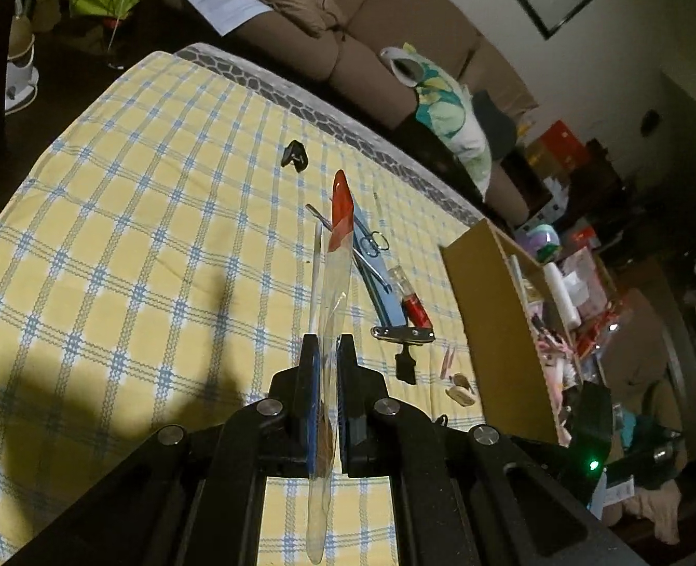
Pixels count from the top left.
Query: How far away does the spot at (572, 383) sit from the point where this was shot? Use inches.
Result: 14.9
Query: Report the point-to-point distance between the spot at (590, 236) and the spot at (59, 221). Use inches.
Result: 45.6
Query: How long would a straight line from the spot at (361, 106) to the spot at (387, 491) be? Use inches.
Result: 40.1
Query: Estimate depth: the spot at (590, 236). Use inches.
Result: 31.1
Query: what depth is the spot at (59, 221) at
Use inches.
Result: 5.6
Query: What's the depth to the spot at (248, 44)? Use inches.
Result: 27.3
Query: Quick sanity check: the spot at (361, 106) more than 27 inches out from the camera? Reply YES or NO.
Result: YES.
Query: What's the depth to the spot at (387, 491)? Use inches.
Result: 8.3
